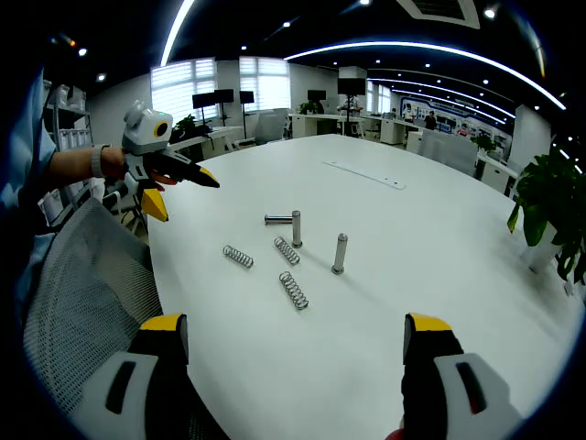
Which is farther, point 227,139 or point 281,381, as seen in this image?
point 227,139

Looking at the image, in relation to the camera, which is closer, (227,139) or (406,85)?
(227,139)

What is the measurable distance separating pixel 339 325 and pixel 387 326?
0.057m

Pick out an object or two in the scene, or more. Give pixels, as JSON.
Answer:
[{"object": "mesh chair", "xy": [74, 285]}]

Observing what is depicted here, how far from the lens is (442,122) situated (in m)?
4.537

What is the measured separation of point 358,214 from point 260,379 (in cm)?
32.5

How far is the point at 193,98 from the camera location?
9.631 feet

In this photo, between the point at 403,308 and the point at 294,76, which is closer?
the point at 403,308

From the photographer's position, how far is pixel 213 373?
139mm

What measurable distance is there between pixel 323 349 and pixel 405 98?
28.366 ft

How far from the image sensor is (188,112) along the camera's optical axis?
10.702 feet

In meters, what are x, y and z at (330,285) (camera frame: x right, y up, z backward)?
(0.044, -0.075, -0.235)

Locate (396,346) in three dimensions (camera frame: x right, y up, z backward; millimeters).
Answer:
(107, -129, -158)

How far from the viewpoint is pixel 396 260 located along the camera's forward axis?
0.865ft

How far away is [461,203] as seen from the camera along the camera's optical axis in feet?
1.380

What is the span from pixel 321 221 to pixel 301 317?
19.5 cm

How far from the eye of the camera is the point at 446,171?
2.172ft

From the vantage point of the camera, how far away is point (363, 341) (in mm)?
169
